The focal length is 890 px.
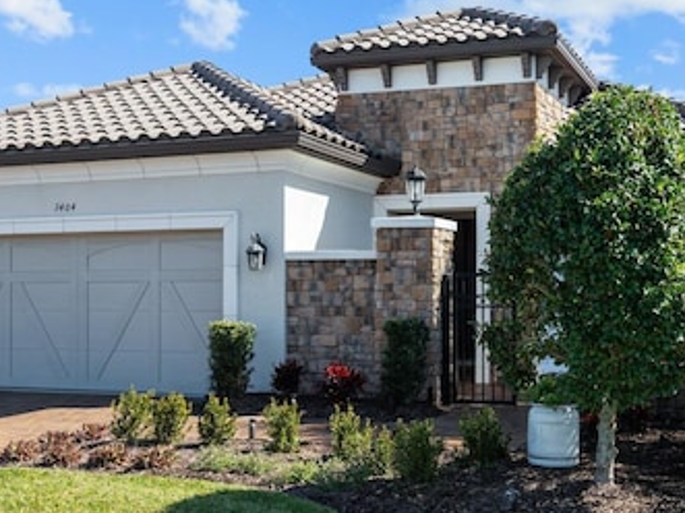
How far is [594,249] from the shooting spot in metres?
6.76

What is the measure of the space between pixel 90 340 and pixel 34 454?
5295 millimetres

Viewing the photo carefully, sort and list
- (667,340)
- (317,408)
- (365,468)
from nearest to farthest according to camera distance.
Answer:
(667,340), (365,468), (317,408)

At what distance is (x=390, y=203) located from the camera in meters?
15.6

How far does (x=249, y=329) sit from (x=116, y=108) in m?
5.34

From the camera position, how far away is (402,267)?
491 inches

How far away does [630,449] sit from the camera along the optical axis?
930 cm

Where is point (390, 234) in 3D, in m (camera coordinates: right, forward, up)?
(0.67, 12.51, 0.31)

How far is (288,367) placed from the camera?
12.8 meters

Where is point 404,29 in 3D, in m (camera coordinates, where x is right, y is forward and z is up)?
(1.11, 15.71, 4.04)

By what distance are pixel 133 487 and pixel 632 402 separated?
434 centimetres

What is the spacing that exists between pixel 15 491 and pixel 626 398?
17.0ft

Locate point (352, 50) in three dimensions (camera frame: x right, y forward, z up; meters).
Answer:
(0.18, 14.92, 3.46)

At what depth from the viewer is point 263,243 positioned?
13251 millimetres

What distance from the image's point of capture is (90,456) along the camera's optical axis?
917cm

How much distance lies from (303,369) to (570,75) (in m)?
7.07

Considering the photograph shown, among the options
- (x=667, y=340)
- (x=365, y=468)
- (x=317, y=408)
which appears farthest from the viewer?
(x=317, y=408)

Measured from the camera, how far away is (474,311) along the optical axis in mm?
13262

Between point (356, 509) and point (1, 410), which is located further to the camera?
point (1, 410)

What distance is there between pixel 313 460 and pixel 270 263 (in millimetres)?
4765

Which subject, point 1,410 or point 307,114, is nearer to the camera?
point 1,410

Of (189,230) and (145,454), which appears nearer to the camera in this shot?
(145,454)

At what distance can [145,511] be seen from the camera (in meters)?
7.31
